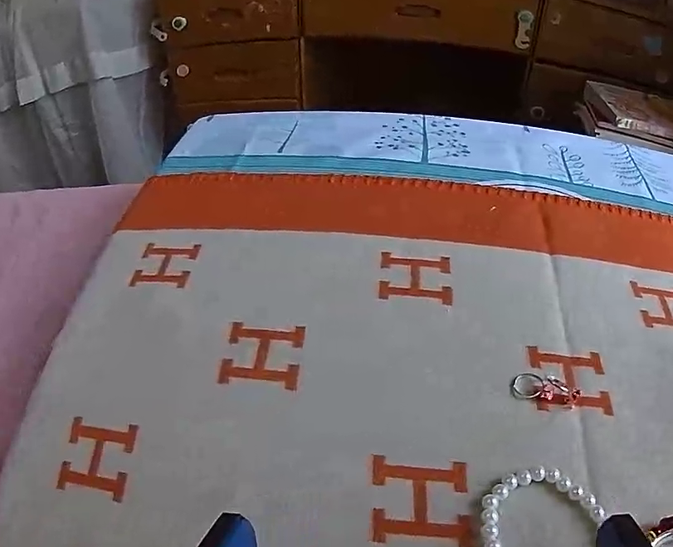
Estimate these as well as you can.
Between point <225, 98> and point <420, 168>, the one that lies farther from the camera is point <225, 98>.
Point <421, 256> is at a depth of 33.9 centimeters.
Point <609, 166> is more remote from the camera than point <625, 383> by 18.2 centimeters.
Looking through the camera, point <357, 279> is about 32.7 centimeters away.
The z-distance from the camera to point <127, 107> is 119.3 centimeters.
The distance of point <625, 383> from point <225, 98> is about 115.0 centimeters.
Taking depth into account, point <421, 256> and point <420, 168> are 11.6 centimeters apart.
